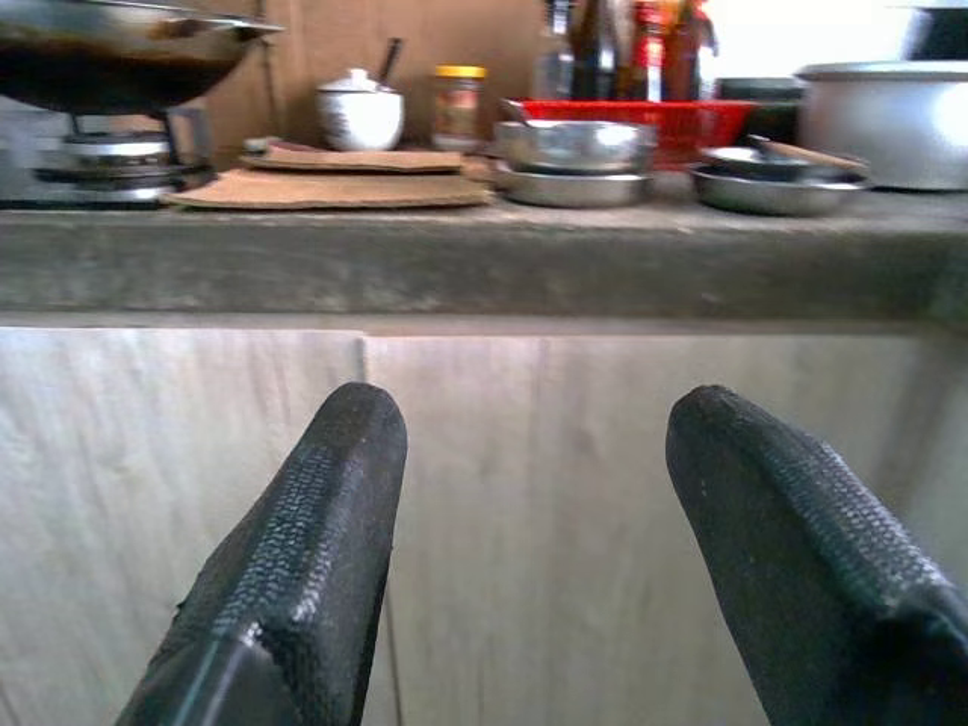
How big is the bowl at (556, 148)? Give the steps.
Actual span ~ 13.7 cm
Edge pixels: (498, 148), (654, 148)
Apparent span = 654 - 498 = 156 px
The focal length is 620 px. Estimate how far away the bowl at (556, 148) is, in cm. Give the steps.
Depth = focal length * actual span / apparent span = 620 * 13.7 / 156 = 54.4 cm
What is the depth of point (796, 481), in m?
0.07
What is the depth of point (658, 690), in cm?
68.1
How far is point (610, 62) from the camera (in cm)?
77.0
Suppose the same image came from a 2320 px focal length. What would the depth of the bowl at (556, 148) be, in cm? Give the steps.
Depth = focal length * actual span / apparent span = 2320 * 13.7 / 156 = 203.7 cm
